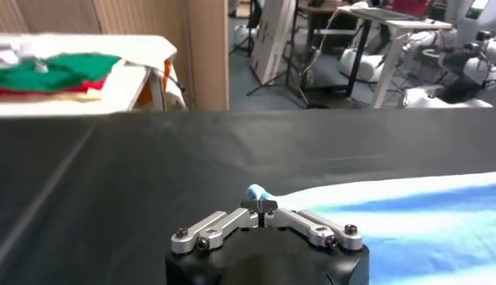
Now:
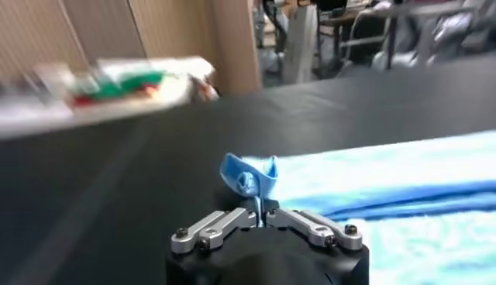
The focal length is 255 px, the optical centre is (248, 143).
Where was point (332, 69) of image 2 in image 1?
[303, 61]
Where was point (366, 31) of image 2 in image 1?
[340, 25]
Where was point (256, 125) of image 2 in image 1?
[215, 176]
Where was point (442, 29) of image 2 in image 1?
[410, 41]
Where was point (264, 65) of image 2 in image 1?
[235, 40]
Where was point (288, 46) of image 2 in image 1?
[262, 24]
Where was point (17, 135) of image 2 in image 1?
out of view
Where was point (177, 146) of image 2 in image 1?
[112, 199]
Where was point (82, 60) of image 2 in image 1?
[10, 2]
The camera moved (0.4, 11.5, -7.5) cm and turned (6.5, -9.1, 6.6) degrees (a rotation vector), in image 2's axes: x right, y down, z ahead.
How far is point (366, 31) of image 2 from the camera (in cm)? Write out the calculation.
In image 1: (340, 25)
Lens distortion: small
Corrected for the turn = (340, 25) rotated by (-6.5, 9.1, -6.6) degrees = (370, 40)
Shift in y = 40 - 31 = 9 px, too small to triangulate
Depth ≈ 344.0 cm
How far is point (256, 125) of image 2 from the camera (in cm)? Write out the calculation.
In image 1: (215, 176)
Lens distortion: small
Corrected for the turn = (215, 176) rotated by (-6.5, 9.1, -6.6) degrees = (261, 207)
Shift in y = 207 - 125 = 82 px
Pixels from centre = 207 - 143 = 64 px
Depth = (focal length × move down - pixels from centre × move ahead) / shift = (255 × 11.5 - 64 × (-7.5)) / 82 = (2932.5 - (-480)) / 82 = 3412.5 / 82 = 41.6 cm
